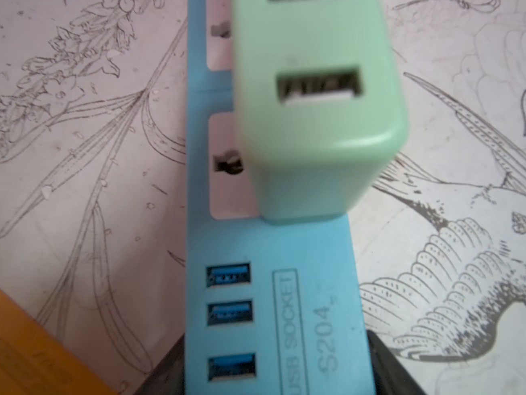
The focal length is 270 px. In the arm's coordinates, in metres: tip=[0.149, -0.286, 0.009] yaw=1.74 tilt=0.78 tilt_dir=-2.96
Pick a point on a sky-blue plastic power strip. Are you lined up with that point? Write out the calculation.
Sky-blue plastic power strip: at (279, 367)
Spot straight below the gripper: (282, 343)
Offset right in the image ≈ 0.000 m
Offset up in the image ≈ 0.000 m
Image right, in the arm's axes = (cos(yaw), sin(yaw)) = (cos(1.74), sin(1.74)) = (-0.168, 0.986)
Image up, in the arm's axes = (-sin(yaw), cos(yaw)) = (-0.986, -0.168)
Move = offset right × image right + offset up × image up = 0.000 × (-0.168, 0.986) + 0.000 × (-0.986, -0.168) = (0.000, 0.000) m
Target = tip + move = (0.149, -0.286) + (0.000, 0.000) = (0.149, -0.286) m
Distance to move = √(0.000² + 0.000²) = 0.000 m
Lined up (within 0.02 m)? 0.000 < 0.02, so yes
